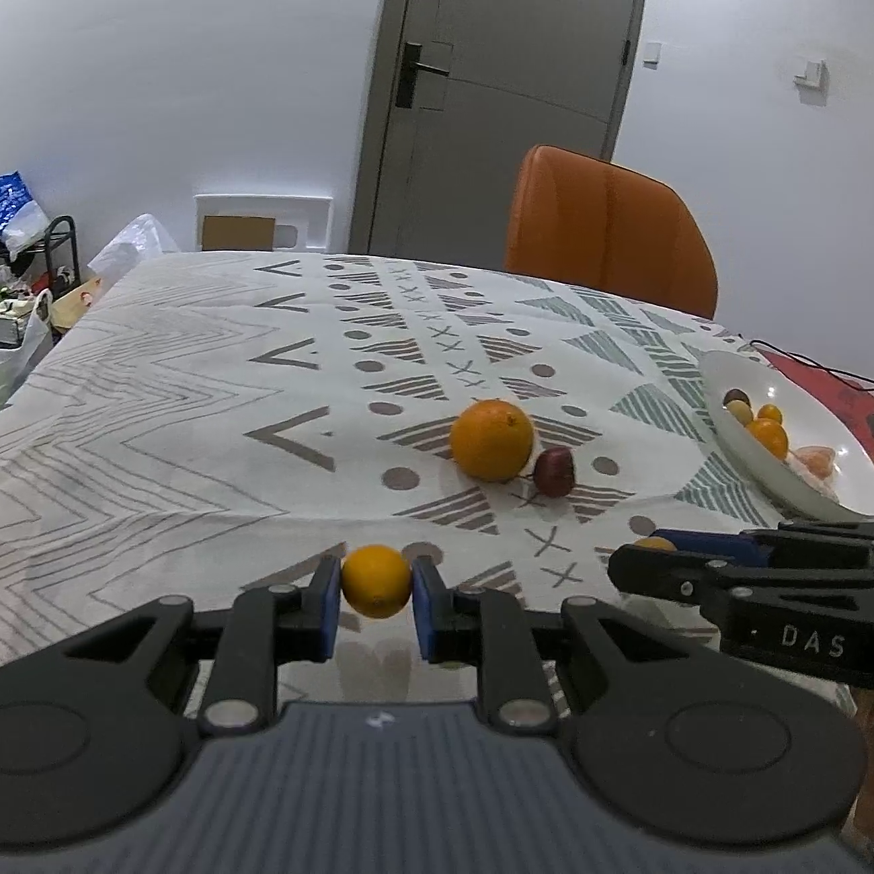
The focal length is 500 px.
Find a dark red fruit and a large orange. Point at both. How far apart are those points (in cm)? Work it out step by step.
Dark red fruit: pixel (554, 468), depth ≈ 23.3 cm
Large orange: pixel (491, 441), depth ≈ 22.8 cm
Difference across the image ≈ 3.6 cm
Depth difference = 23.3 - 22.8 = 0.5 cm
Distance = √(difference across the image² + depth difference²) = √(3.6² + 0.5²) = 3.6 cm
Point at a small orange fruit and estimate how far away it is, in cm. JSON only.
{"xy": [767, 432], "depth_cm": 26.5}
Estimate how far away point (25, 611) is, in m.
0.146
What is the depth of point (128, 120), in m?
1.209
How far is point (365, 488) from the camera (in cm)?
22.9
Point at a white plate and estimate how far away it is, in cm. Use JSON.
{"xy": [808, 420], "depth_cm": 33.2}
